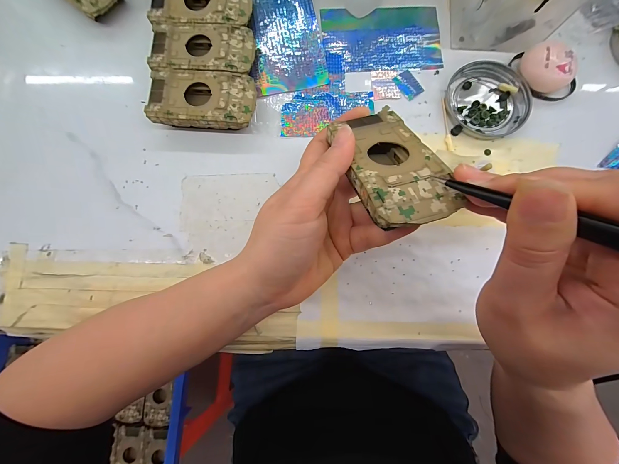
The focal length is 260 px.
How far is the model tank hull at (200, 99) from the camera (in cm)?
25.0
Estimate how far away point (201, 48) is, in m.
0.245
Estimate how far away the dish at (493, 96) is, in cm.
25.6
